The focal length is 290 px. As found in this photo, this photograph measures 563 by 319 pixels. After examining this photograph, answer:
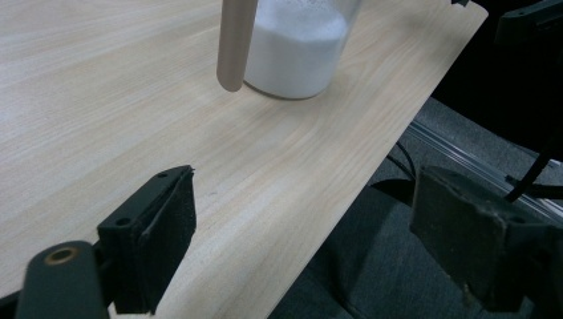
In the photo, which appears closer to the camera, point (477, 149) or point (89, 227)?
point (89, 227)

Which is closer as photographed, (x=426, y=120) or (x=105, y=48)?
(x=105, y=48)

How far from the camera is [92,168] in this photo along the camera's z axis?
0.471 ft

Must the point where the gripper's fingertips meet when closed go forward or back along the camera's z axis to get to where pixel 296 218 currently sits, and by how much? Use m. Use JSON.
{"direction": "forward", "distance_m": 0.037}

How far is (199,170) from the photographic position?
0.513 feet

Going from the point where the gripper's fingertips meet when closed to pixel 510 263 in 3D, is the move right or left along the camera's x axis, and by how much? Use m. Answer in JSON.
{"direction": "right", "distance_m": 0.040}

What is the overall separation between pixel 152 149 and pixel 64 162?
0.134ft

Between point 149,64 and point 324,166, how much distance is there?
140mm

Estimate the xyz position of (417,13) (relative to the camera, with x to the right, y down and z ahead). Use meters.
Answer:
(0.170, -0.183, 0.359)

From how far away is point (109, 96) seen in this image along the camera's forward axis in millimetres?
176

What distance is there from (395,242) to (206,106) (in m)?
0.221

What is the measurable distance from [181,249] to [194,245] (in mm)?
47

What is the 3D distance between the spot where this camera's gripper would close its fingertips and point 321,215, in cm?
4.8

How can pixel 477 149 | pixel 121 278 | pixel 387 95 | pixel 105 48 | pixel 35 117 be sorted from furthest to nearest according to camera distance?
pixel 477 149 > pixel 387 95 > pixel 105 48 > pixel 35 117 > pixel 121 278

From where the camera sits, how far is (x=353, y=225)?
29.3 cm

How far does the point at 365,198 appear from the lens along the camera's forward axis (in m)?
0.317

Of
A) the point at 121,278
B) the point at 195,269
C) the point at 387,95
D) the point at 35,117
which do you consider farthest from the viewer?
the point at 387,95

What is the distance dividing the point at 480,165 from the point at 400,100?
112.2cm

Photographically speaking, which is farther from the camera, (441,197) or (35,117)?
(35,117)

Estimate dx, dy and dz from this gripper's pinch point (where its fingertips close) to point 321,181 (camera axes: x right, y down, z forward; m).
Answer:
(0.014, 0.005, 0.055)

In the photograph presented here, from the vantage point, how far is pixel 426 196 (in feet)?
0.288

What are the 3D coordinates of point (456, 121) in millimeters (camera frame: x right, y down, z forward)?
(769, -169, 1264)

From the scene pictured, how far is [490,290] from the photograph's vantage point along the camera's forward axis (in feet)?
0.213

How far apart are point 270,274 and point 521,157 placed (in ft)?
4.861

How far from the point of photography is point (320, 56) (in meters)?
0.182

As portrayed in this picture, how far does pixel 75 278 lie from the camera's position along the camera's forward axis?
5.4 centimetres

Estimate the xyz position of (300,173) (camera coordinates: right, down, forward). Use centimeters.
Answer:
(1.1, 0.8, 16.9)
